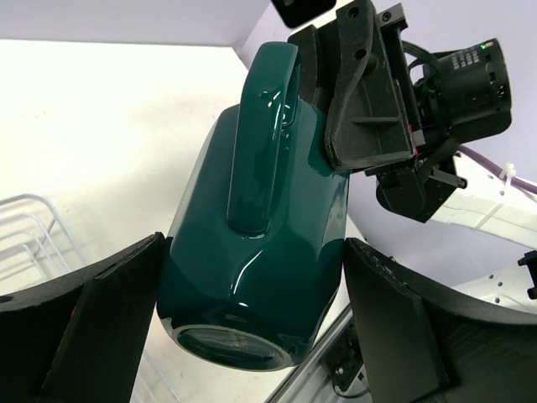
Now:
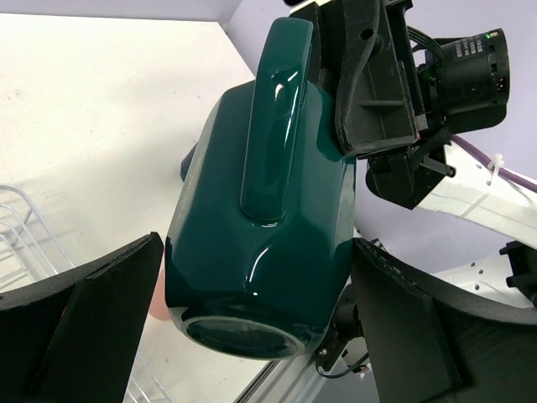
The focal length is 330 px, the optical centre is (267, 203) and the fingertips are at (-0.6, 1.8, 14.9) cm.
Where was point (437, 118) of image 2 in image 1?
[442, 130]
